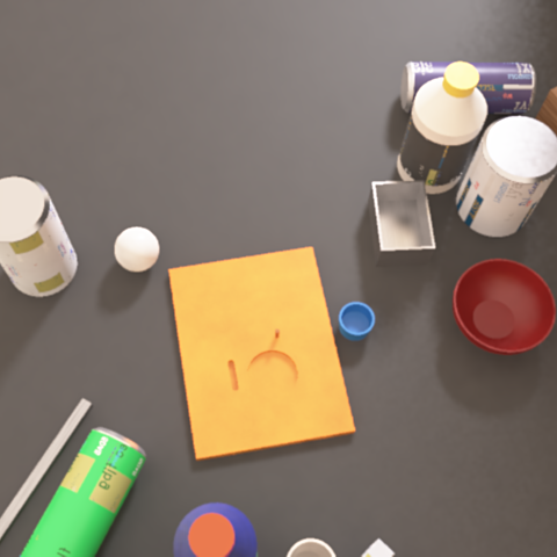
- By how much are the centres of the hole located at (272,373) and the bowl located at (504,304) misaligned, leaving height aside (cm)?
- 22.2 cm
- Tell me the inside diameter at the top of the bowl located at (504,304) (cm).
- 9.1 cm
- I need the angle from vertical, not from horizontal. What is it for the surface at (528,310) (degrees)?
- 50°
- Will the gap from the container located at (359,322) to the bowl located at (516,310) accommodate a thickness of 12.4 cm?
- no
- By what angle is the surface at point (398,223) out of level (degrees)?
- 0°
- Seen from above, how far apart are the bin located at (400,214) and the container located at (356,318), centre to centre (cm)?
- 11.4 cm
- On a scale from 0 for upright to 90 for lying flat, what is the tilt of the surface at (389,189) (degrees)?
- 1°
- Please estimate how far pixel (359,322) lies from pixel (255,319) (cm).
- 9.9 cm
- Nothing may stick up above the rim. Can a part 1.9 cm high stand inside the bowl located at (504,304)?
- yes
